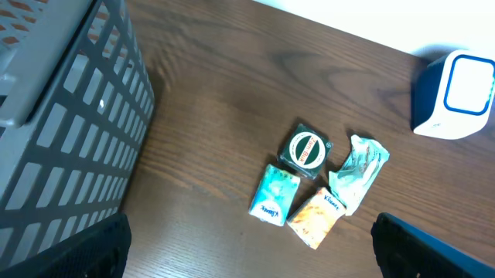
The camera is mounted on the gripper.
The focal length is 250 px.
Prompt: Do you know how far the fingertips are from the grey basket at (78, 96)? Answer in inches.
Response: It measures 5.6 inches.

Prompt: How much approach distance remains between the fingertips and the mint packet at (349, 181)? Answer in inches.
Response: 9.0 inches forward.

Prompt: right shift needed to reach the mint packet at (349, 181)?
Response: Yes

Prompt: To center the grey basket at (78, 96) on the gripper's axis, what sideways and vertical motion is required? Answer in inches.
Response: Move the gripper 4.4 inches left and 1.0 inches up.

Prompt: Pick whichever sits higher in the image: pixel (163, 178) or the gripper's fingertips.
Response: Pixel (163, 178) is higher in the image.

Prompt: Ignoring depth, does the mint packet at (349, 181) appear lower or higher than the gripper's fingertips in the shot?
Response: The mint packet at (349, 181) is higher in the shot.

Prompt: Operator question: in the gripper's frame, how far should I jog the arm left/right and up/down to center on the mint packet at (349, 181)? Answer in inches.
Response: In the gripper's own frame, pointing the fingers straight at the mint packet at (349, 181) calls for a shift of 5.7 inches right and 5.6 inches down.

